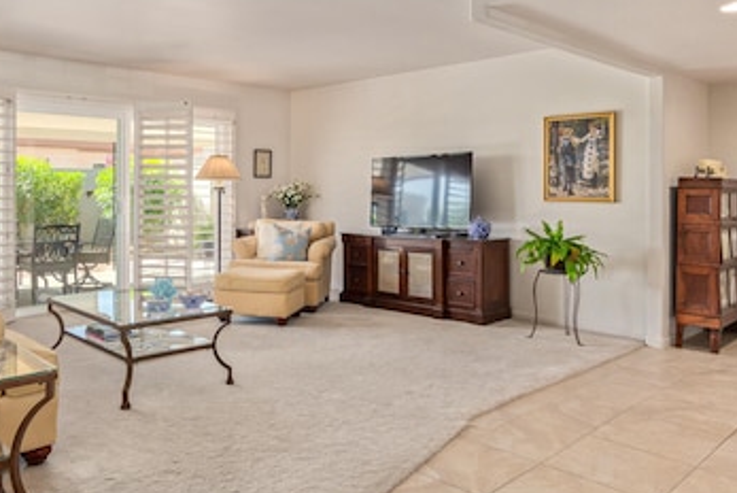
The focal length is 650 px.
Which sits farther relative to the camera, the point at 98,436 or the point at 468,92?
the point at 468,92

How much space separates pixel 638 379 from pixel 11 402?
11.8ft

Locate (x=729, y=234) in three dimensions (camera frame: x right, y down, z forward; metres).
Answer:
(2.72, -0.11, 5.27)

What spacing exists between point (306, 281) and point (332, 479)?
3.26m

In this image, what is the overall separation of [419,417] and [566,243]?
7.52 ft

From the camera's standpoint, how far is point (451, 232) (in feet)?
20.0

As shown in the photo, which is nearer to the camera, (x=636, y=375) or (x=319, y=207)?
(x=636, y=375)

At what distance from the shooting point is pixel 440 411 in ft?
11.8

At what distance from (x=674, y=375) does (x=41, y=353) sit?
12.5ft

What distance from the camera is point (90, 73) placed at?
5837 mm

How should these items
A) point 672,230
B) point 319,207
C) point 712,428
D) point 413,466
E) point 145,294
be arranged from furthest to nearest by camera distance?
point 319,207
point 672,230
point 145,294
point 712,428
point 413,466

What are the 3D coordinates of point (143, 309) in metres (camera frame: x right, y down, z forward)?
(-1.40, 0.38, 3.95)

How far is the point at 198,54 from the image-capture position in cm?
548

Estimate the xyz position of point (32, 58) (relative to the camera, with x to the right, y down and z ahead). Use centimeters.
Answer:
(-297, -166, 540)

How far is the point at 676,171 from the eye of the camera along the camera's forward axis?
5.32m

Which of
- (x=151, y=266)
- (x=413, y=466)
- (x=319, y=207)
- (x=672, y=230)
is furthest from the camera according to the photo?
(x=319, y=207)

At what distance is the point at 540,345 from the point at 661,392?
1.16 metres

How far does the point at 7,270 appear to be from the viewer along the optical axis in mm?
5322

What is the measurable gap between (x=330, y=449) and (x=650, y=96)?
3770 millimetres

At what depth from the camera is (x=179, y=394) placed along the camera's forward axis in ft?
12.1

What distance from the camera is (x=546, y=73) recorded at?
18.7 ft

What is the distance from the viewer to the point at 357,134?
711 centimetres

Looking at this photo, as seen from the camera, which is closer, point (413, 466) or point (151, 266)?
point (413, 466)
